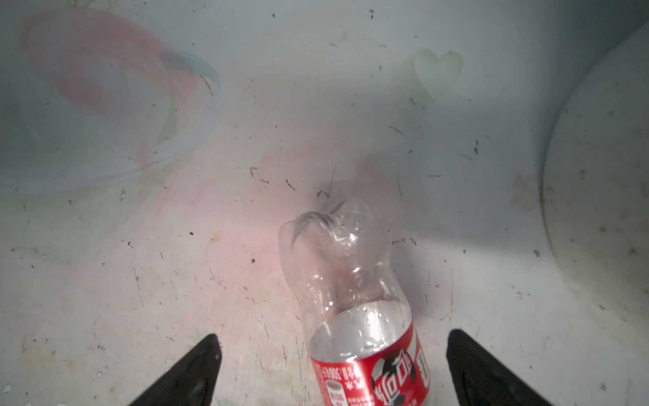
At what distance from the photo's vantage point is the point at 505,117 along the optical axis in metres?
0.16

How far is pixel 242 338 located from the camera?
0.17 m

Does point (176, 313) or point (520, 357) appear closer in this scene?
point (520, 357)

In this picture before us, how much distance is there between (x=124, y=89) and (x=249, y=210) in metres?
0.14

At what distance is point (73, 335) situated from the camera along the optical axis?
0.623ft

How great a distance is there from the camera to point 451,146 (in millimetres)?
161

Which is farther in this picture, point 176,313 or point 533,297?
point 176,313

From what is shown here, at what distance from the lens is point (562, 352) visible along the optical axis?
146 mm

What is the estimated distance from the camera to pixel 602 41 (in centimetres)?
15.3

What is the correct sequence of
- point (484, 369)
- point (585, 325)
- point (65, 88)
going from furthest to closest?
point (65, 88) → point (585, 325) → point (484, 369)

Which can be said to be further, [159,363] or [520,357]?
[159,363]

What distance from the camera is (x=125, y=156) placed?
19.1 cm

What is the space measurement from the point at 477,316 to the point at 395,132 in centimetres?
13.2

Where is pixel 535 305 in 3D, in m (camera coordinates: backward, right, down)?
(-0.150, 0.143, 0.065)

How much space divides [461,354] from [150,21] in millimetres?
288

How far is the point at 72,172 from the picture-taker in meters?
0.20

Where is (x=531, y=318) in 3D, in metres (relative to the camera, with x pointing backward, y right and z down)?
(-0.150, 0.140, 0.073)

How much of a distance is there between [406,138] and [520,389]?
13.9 cm

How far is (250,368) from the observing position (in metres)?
0.17

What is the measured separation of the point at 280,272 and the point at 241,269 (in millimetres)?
30

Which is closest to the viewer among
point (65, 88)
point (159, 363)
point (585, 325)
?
point (585, 325)

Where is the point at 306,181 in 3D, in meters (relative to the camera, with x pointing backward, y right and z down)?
(-0.173, -0.013, -0.014)

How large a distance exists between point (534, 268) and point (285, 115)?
0.661ft
